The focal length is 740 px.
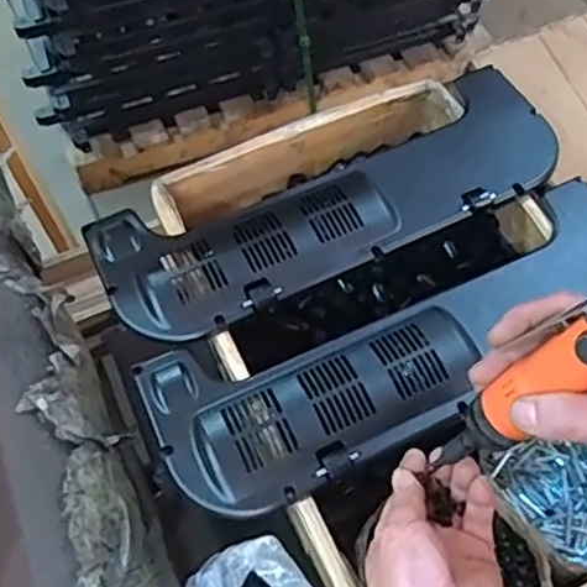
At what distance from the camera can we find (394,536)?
19.81 inches

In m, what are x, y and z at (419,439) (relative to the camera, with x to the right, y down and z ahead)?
(0.105, 0.121, 0.620)

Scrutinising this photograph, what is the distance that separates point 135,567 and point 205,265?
0.862ft

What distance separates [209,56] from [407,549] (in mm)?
1548

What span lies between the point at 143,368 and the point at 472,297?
299 millimetres

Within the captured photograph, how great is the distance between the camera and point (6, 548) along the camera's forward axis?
600 millimetres

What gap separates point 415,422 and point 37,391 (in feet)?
1.052

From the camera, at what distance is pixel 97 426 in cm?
65.7

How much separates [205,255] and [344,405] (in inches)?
7.61

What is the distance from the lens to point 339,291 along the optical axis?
32.13 inches

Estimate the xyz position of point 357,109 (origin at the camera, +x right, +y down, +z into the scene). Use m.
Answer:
(0.069, -0.198, 0.793)

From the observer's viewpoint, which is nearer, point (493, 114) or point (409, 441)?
point (409, 441)

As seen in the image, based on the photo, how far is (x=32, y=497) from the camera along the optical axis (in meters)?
0.606

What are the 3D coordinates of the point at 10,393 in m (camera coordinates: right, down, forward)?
(-0.239, 0.084, 0.643)

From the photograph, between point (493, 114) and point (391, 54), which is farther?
point (391, 54)

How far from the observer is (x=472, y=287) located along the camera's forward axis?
67.1 centimetres

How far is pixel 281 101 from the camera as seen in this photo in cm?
175.7

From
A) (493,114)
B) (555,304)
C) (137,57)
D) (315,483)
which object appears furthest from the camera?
(137,57)

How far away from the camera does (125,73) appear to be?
1.759 meters

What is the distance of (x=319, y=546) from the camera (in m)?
0.588

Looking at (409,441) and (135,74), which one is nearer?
(409,441)

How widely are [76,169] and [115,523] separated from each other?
1268 mm

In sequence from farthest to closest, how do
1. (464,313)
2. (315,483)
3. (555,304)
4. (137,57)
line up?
(137,57), (464,313), (315,483), (555,304)
